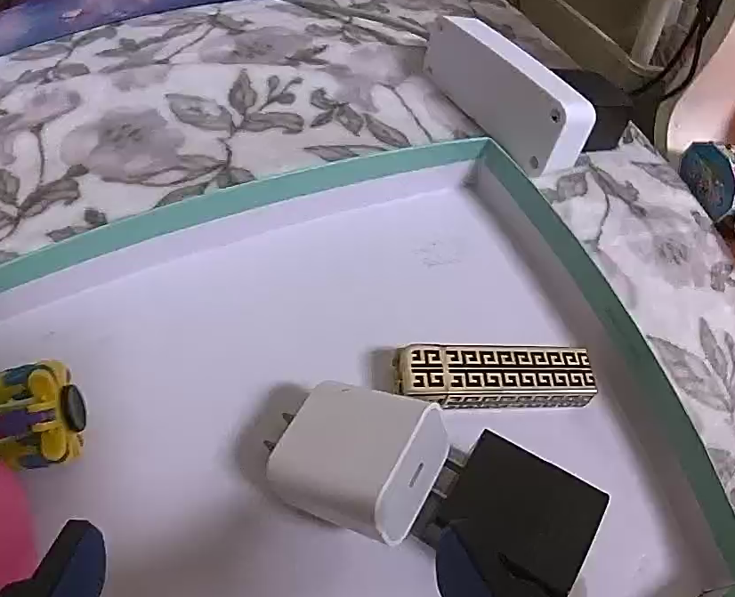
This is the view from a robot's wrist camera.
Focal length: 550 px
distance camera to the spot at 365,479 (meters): 0.145
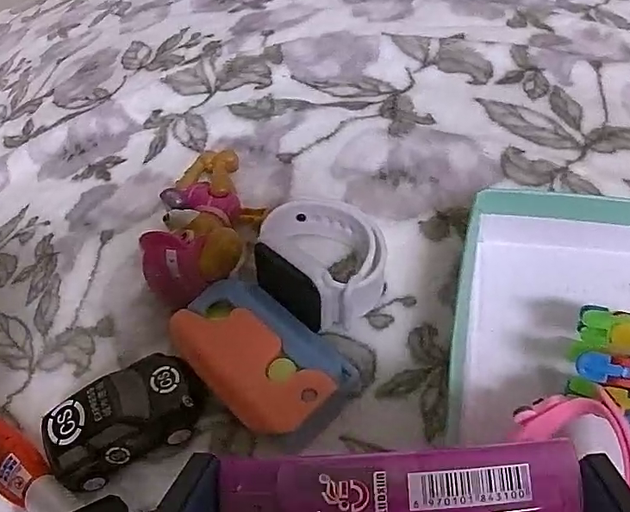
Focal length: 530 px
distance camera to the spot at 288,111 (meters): 0.285
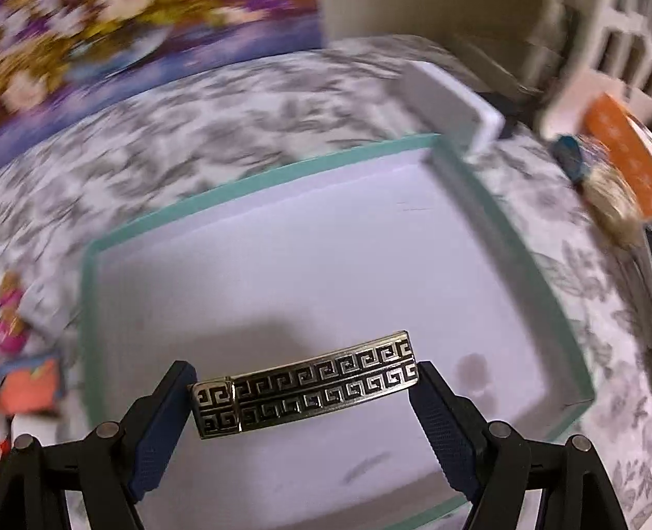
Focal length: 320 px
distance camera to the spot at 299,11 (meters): 0.318
